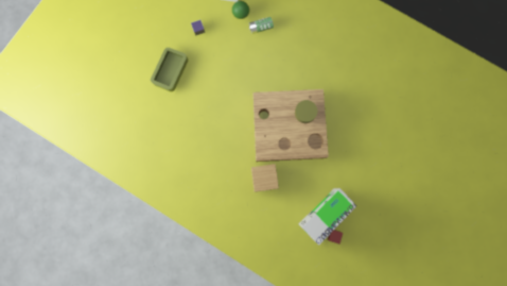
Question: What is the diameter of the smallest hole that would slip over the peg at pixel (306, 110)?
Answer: 4 centimeters

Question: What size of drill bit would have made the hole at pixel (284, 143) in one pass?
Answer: 3 centimeters

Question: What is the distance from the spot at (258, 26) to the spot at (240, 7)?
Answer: 5 centimeters

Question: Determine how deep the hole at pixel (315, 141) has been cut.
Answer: 2 centimeters

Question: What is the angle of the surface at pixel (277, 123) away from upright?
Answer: 90 degrees

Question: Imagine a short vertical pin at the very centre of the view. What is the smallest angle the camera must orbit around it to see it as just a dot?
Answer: 7 degrees

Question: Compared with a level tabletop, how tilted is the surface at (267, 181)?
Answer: 0 degrees

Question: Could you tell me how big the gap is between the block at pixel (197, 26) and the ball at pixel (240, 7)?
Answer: 7 centimeters

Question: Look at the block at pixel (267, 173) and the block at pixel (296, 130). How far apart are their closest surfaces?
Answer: 1 centimeter

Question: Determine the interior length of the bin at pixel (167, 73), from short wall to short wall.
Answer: 7 centimeters

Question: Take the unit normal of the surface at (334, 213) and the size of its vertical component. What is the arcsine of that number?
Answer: 90 degrees

